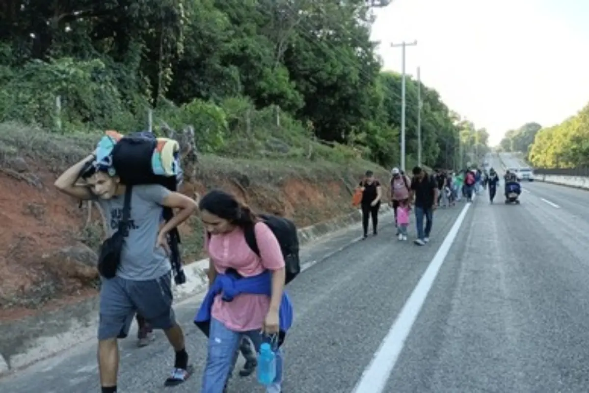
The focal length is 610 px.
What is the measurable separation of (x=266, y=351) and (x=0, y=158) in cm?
576

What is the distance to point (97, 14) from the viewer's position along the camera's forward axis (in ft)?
57.8

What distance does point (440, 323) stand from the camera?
6484mm

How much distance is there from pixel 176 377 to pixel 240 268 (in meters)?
1.55

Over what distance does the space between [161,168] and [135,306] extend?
972 millimetres

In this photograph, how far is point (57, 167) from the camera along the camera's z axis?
28.3 ft

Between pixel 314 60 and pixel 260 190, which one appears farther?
pixel 314 60

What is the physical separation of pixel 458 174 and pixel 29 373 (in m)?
31.0

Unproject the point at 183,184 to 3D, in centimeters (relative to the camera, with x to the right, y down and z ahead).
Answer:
(-208, -22, 1148)

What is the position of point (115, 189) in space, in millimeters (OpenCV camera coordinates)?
(-1208, -45, 4148)

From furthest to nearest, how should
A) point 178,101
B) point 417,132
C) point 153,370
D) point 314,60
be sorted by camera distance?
point 417,132, point 314,60, point 178,101, point 153,370

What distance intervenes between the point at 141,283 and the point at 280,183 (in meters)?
12.7

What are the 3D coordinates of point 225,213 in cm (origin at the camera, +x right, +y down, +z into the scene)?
(-39, 10, 349)

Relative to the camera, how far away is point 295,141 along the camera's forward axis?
2455cm

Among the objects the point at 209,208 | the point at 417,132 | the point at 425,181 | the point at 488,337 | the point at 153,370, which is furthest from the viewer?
the point at 417,132

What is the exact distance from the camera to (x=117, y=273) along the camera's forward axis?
13.5ft

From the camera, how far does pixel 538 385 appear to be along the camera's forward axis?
4645 mm

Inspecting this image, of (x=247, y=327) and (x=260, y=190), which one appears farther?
(x=260, y=190)

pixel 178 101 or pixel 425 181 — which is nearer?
pixel 425 181

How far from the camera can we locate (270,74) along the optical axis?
29.6m

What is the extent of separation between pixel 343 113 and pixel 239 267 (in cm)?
3490

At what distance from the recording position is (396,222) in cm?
1457

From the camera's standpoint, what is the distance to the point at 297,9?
32531 millimetres
